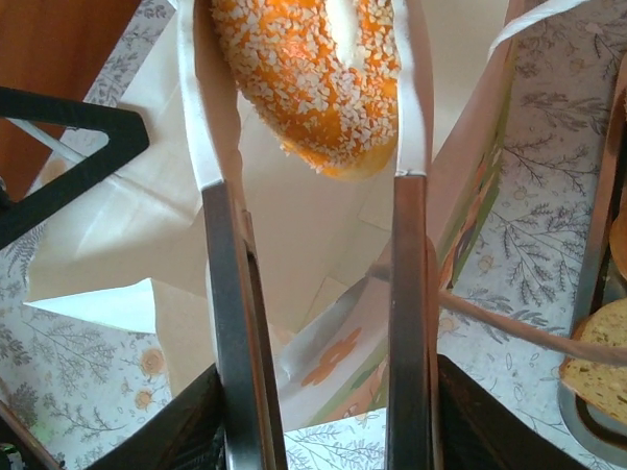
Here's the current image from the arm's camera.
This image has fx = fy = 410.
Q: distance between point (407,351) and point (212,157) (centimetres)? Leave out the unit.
6.0
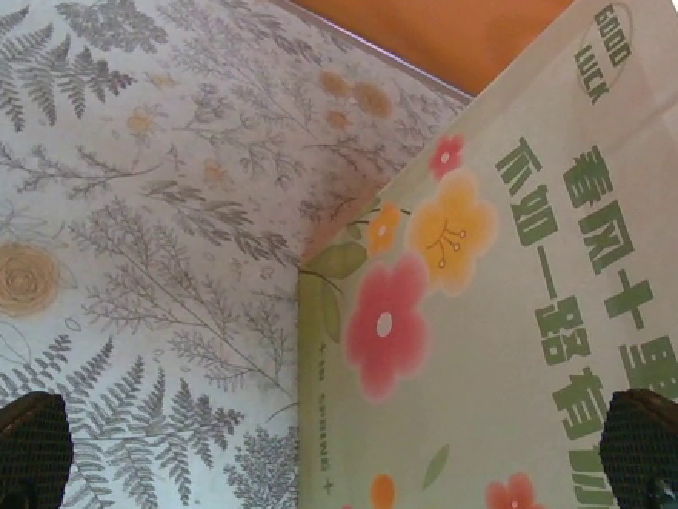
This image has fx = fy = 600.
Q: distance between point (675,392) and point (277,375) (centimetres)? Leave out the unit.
23.4
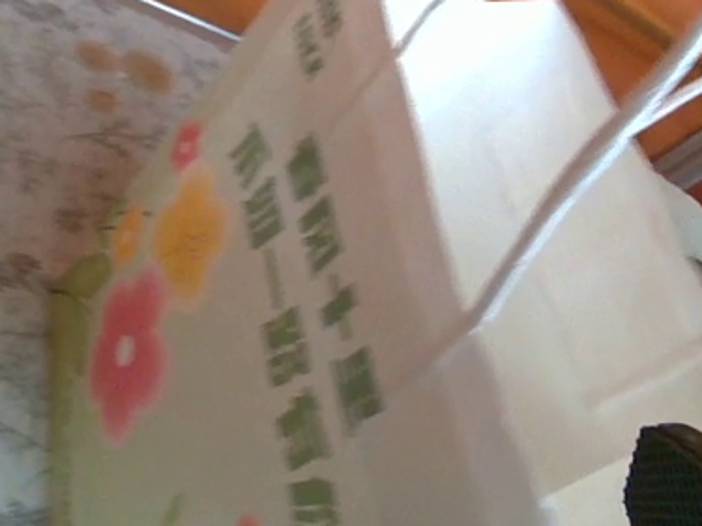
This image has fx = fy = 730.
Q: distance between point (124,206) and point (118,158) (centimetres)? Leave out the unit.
14.7
